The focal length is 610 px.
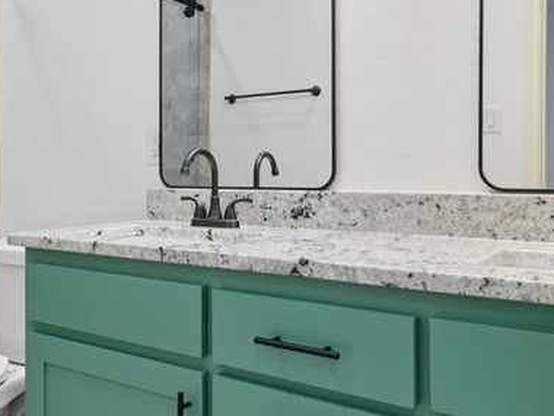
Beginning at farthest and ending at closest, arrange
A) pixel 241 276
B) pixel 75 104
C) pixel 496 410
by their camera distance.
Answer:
pixel 75 104
pixel 241 276
pixel 496 410

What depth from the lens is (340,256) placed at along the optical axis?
43.7 inches

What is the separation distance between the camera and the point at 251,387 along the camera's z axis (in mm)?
1131

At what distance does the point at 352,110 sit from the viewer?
1.61 meters

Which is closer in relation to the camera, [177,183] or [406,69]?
[406,69]

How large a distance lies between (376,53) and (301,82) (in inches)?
8.5

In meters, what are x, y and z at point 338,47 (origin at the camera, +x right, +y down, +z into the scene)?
(0.16, -0.42, 1.61)

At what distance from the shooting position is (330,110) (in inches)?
64.1

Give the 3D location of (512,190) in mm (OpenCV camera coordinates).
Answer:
(506, -45, 1431)

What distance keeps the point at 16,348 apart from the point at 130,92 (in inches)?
36.0

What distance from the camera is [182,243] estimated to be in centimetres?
134

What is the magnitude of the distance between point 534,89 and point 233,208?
0.79 meters

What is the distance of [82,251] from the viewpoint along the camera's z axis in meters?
1.31

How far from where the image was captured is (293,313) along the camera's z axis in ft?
3.55

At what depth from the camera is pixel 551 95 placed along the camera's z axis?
139cm

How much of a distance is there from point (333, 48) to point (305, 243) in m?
0.58

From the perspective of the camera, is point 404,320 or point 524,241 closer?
point 404,320

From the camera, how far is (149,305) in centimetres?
124

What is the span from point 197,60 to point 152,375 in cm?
98

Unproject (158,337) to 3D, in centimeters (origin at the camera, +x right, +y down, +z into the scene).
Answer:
(-24, 26, 123)

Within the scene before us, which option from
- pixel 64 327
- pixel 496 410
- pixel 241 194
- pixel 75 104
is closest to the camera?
pixel 496 410

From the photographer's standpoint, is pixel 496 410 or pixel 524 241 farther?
pixel 524 241

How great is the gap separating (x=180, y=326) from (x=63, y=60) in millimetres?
1325
